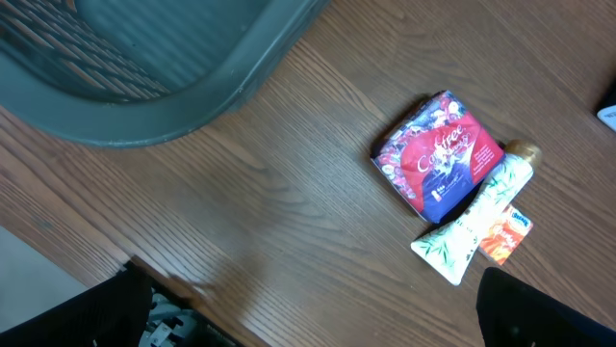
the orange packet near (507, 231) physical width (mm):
45
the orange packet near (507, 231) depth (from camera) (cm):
42.5
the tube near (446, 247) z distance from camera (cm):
40.3
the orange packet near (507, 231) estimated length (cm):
7.5
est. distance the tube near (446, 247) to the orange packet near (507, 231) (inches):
3.9
